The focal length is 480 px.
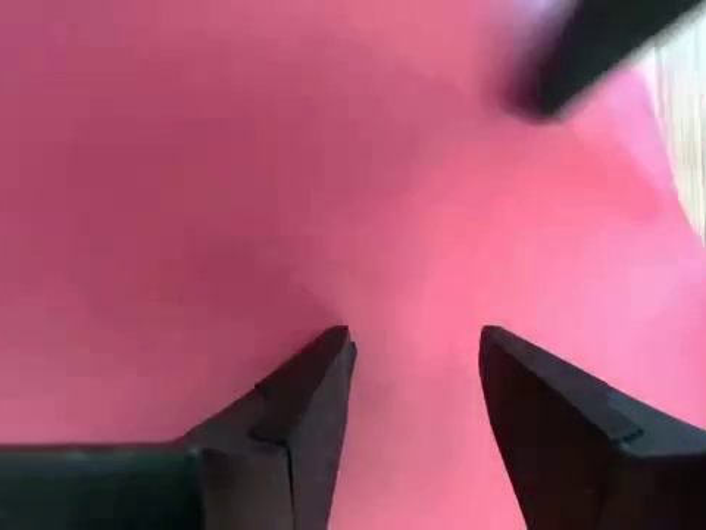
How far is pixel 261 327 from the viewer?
0.356 ft

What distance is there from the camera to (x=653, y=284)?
15.5 centimetres

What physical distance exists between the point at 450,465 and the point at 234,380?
59 mm

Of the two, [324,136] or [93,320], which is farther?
[324,136]

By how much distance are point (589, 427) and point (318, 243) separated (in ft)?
0.239

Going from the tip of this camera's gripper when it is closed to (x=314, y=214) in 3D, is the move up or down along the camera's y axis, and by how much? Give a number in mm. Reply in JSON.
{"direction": "up", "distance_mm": 32}

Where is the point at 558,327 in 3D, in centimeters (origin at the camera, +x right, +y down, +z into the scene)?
(6.1, 1.9, 13.8)

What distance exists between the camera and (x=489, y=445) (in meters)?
0.125

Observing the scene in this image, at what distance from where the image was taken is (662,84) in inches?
6.87

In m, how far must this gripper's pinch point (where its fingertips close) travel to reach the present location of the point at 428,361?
0.014

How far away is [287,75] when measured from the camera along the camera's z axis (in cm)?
12.1

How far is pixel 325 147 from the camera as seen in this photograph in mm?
121

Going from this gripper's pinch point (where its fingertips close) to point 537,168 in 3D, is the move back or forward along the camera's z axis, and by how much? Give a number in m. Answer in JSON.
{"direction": "forward", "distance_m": 0.036}

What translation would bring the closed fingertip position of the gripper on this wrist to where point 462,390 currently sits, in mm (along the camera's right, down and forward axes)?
(14, 13, 15)

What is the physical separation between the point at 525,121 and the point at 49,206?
0.129m

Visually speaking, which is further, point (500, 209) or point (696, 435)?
point (500, 209)

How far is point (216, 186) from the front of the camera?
11.0cm

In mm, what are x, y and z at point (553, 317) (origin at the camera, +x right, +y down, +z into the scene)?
(60, 16, 139)

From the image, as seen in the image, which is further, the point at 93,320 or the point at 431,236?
the point at 431,236

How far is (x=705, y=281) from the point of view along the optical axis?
0.165 meters

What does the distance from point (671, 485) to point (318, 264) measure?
8.3cm

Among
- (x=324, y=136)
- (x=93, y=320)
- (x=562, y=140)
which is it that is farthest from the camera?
(x=562, y=140)

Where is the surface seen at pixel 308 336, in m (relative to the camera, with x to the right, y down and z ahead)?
(-0.010, 0.017, 0.113)

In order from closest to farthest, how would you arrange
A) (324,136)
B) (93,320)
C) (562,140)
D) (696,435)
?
(696,435) → (93,320) → (324,136) → (562,140)

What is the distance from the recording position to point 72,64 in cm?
10.3

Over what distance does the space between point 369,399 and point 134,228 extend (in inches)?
2.58
